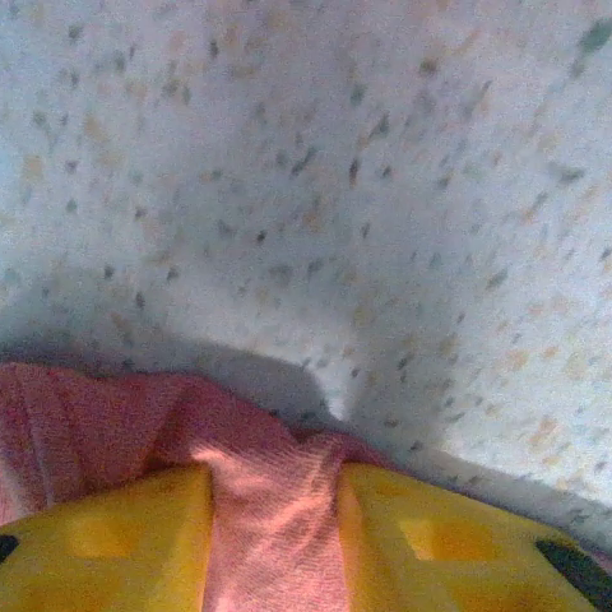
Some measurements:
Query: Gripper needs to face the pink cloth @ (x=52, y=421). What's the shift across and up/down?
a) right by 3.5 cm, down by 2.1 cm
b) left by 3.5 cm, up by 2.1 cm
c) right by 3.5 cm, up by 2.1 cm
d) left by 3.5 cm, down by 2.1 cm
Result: b)
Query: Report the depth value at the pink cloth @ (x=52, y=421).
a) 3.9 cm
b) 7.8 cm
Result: b)
